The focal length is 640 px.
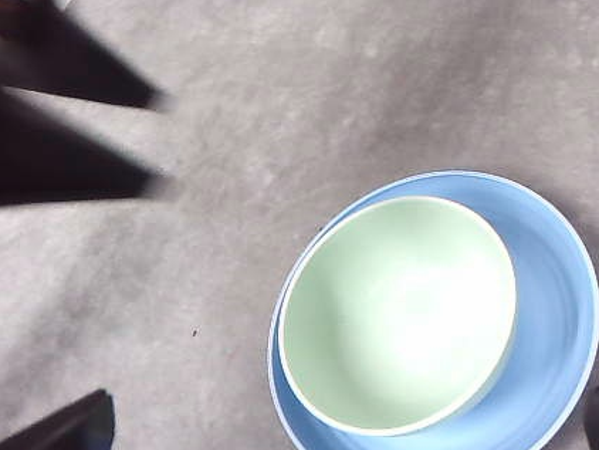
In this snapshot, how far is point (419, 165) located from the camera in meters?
0.445

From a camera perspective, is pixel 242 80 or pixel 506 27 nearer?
pixel 506 27

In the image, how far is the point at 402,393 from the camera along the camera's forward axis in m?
0.367

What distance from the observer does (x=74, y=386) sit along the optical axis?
1.666 ft

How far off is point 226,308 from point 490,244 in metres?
0.211

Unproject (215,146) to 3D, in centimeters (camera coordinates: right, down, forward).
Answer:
(-7.3, -6.8, 56.9)

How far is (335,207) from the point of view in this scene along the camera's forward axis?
0.464 metres

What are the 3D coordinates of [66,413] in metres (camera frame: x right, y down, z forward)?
(-0.039, 0.032, 0.111)

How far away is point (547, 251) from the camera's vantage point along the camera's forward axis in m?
0.357

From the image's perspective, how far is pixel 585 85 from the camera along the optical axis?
0.406m

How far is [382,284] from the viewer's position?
1.319ft

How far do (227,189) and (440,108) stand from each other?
0.185 meters

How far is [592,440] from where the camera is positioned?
11.3cm

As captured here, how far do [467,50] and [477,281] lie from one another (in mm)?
192

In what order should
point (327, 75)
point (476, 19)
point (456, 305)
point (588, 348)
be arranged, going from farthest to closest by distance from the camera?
point (327, 75), point (476, 19), point (456, 305), point (588, 348)

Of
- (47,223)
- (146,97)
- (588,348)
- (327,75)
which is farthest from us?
(47,223)

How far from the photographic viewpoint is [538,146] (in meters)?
0.403

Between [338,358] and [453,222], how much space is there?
0.105m

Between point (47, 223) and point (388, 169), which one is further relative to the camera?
point (47, 223)

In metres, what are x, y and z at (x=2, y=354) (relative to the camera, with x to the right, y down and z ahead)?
(-0.256, 0.113, 0.574)

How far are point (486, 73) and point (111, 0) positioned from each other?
532mm

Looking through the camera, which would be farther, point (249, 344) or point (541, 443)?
point (249, 344)

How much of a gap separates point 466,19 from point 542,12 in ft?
0.193
